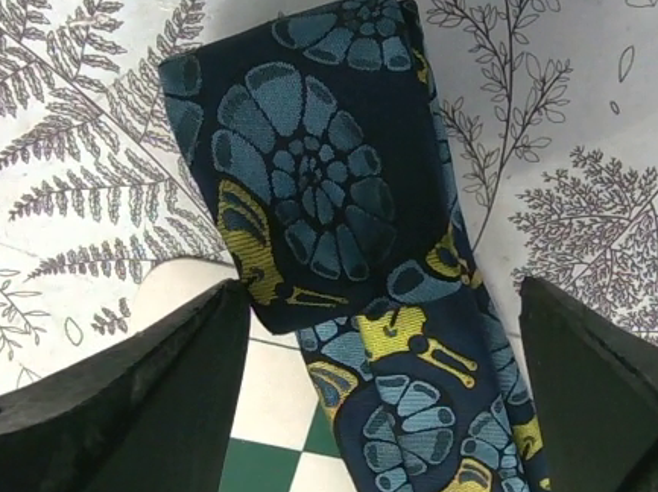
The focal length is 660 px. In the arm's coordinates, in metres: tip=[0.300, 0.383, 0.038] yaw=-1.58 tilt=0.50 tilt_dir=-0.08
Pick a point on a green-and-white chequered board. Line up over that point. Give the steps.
Green-and-white chequered board: at (265, 460)
Going straight down, the gripper lands at: (379, 232)
Error right in the picture ≈ -0.037 m
Error up in the picture ≈ -0.078 m
Picture right, in the arm's axes = (cos(yaw), sin(yaw)) = (cos(-1.58), sin(-1.58)) = (-0.009, -1.000)
Picture up, in the arm's axes = (-sin(yaw), cos(yaw)) = (1.000, -0.009)
Move = error right · picture right + error up · picture up = -0.037 · (-0.009, -1.000) + (-0.078) · (1.000, -0.009) = (-0.078, 0.038) m
New position = tip + move = (0.300, 0.383) + (-0.078, 0.038) = (0.222, 0.421) m
Length of the move = √((-0.078)² + 0.038²) = 0.087 m
Lined up already (within 0.02 m)? 0.087 ≥ 0.02, so no
